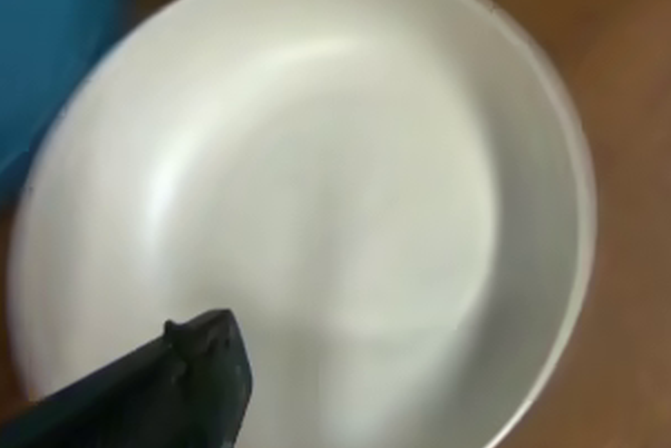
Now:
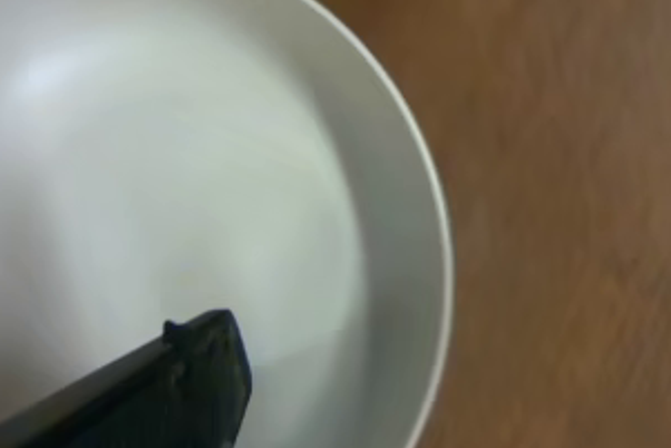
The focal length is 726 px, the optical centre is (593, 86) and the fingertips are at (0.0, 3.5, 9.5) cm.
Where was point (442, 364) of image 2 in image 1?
[550, 369]
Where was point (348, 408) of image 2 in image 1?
[445, 397]
